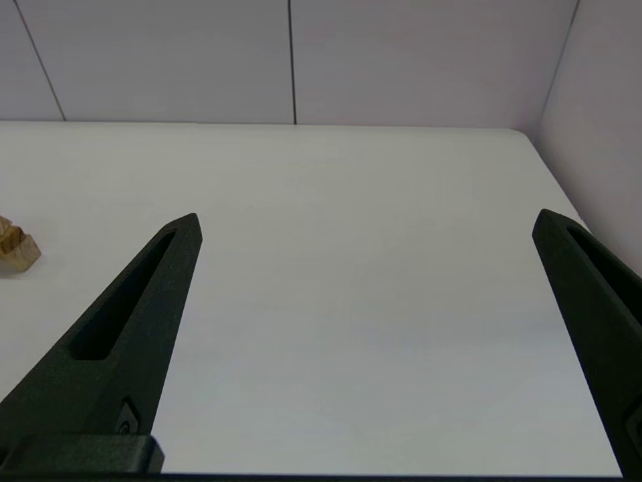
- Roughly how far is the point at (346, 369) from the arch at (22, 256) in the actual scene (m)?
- Approx. 0.340 metres.
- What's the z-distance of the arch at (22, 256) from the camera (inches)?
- Approx. 16.9 inches.
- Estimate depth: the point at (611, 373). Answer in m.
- Approx. 0.086 metres.
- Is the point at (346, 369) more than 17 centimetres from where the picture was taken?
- Yep.
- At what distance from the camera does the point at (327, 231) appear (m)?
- Approx. 0.483 metres.
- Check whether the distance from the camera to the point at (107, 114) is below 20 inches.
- Nope.
